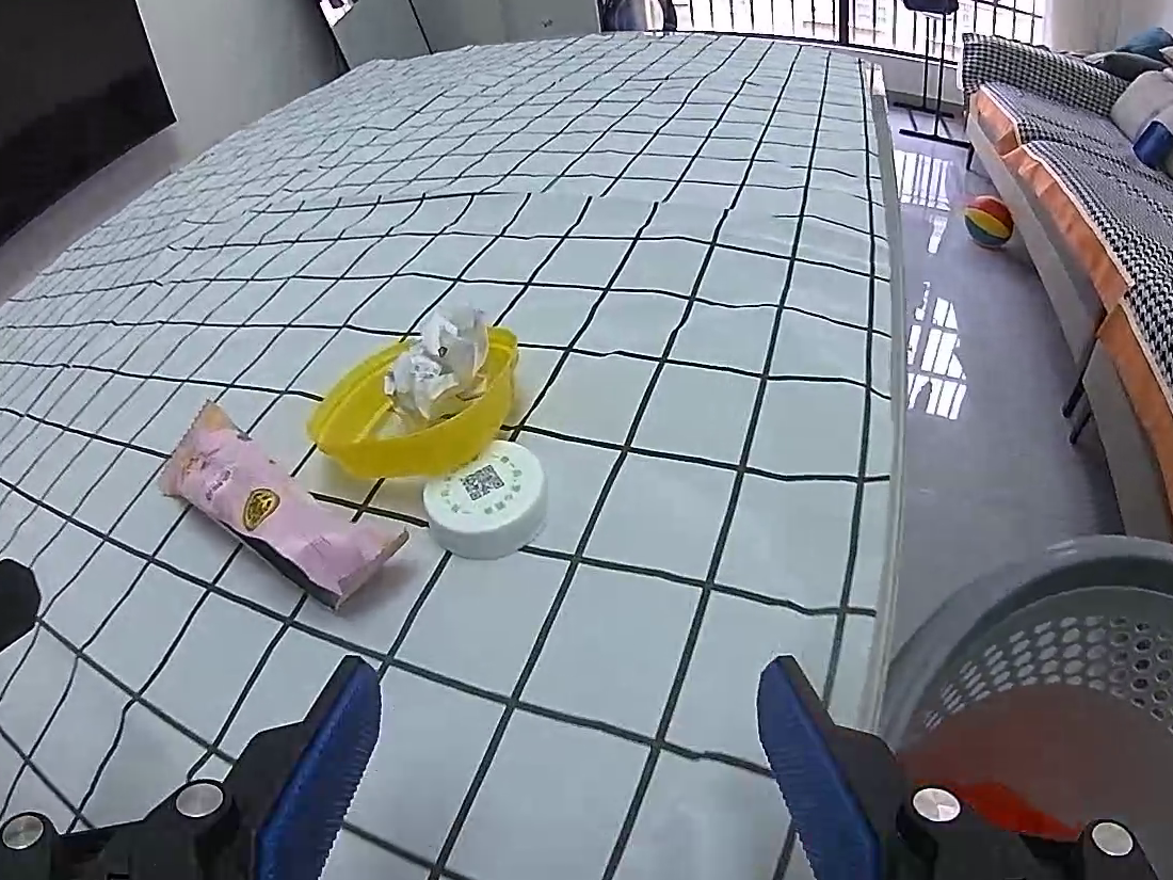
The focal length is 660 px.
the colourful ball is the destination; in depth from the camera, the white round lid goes farther
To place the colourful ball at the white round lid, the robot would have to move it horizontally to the left in the image.
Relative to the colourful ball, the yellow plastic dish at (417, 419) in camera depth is closer.
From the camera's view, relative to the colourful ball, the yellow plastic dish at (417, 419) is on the left.
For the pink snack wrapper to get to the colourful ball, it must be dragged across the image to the right.
